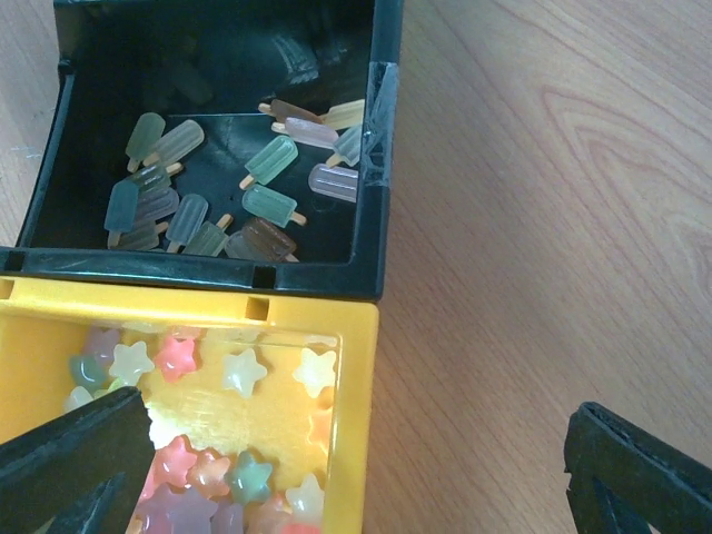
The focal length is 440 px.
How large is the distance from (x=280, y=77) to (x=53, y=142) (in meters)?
0.109

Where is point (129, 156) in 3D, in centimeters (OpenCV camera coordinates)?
(-12.3, -6.0, 23.5)

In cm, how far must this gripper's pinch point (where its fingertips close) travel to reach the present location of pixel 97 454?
5.0

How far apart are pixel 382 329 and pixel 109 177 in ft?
0.530

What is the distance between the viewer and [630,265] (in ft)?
0.618

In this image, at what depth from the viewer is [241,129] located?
0.231m

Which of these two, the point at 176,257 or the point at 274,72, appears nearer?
the point at 176,257

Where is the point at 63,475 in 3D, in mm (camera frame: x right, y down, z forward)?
(-45, 33, 67)

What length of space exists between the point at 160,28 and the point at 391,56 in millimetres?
107

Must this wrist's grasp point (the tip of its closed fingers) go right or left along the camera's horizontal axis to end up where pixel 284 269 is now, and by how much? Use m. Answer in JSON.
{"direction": "left", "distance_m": 0.022}

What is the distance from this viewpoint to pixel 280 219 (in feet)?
0.699

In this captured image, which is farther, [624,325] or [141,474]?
[624,325]

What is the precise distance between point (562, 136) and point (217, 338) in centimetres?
19.0

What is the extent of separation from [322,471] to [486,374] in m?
0.081

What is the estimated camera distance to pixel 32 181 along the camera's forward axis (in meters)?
0.251

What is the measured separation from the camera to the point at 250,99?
0.735 ft

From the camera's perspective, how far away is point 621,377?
17.8 cm

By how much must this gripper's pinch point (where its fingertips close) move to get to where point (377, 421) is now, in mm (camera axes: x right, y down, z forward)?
(8, 33, 94)

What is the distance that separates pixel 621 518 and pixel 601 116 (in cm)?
18.9

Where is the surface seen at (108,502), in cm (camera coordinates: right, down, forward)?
(-4.7, 4.4, 8.1)

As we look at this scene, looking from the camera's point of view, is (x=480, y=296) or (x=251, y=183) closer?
(x=480, y=296)

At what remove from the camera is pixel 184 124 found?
234mm

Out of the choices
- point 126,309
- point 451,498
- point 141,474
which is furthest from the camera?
point 451,498

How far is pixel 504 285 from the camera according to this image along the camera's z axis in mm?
195

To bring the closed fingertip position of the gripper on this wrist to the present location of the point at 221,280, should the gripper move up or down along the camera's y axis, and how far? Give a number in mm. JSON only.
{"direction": "up", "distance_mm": 29}

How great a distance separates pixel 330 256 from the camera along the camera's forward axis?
20.6cm

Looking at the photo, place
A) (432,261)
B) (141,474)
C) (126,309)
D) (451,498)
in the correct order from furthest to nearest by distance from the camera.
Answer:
1. (432,261)
2. (451,498)
3. (126,309)
4. (141,474)
